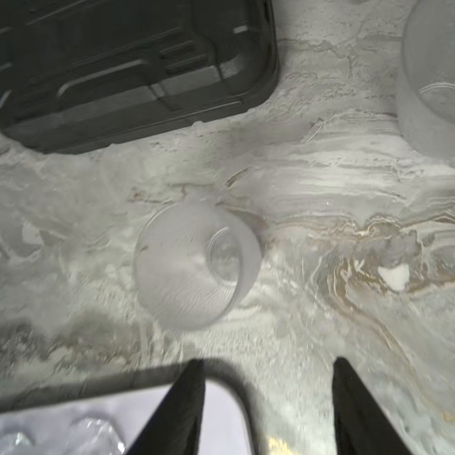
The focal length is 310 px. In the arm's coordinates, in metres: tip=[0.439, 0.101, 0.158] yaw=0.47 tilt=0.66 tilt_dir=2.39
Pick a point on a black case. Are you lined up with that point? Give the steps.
Black case: at (135, 42)
Going straight down, the gripper lands at: (320, 305)
Gap right in the image ~ -0.125 m
Gap up in the image ~ 0.179 m
Image right, in the arm's axes = (cos(yaw), sin(yaw)) = (cos(0.47), sin(0.47)) = (0.892, 0.453)
Image up, in the arm's axes = (-sin(yaw), cos(yaw)) = (-0.453, 0.892)
Move = gap right * image right + gap up * image up = -0.125 * (0.892, 0.453) + 0.179 * (-0.453, 0.892) = (-0.193, 0.103) m
Target = tip + move = (0.439, 0.101) + (-0.193, 0.103) = (0.246, 0.204) m
Distance to move = sqrt((-0.193)**2 + 0.103**2) = 0.219 m
Lined up (within 0.02 m)? 0.219 >= 0.02, so no
